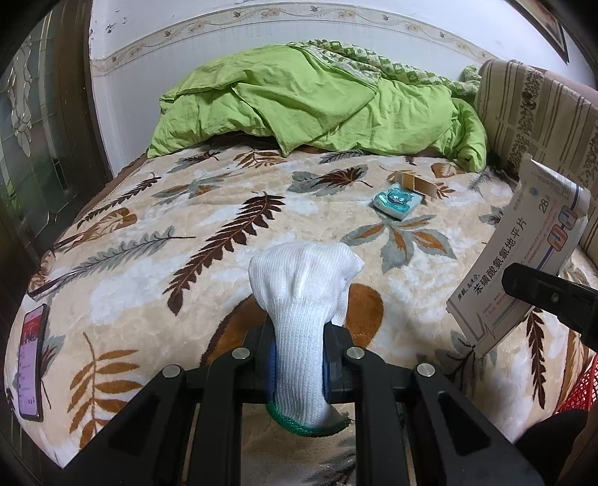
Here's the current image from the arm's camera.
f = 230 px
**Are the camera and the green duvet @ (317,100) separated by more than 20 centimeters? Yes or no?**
Yes

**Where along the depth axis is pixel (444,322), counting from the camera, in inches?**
6.7 inches

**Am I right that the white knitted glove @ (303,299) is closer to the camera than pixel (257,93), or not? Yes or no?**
Yes

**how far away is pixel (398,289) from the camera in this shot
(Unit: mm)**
208 millimeters

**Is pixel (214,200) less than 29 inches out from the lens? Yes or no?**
Yes

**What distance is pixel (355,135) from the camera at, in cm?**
55.8 centimeters

